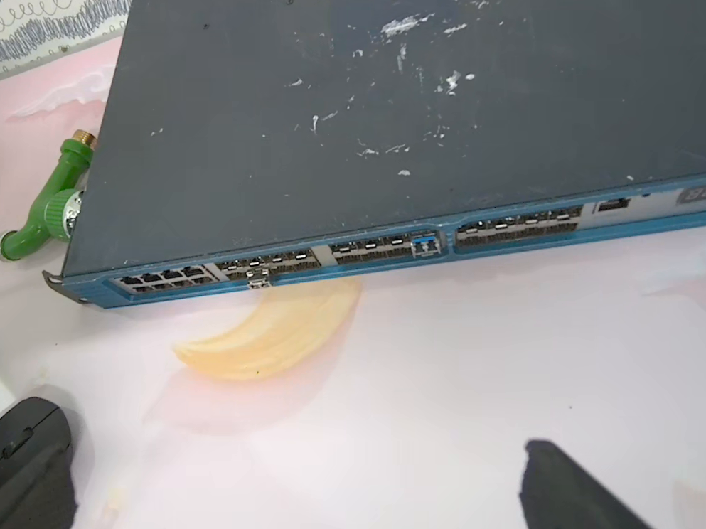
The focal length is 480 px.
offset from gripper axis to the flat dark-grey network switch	Right: 12 cm, then up: 2 cm.
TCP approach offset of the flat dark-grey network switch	21 cm.
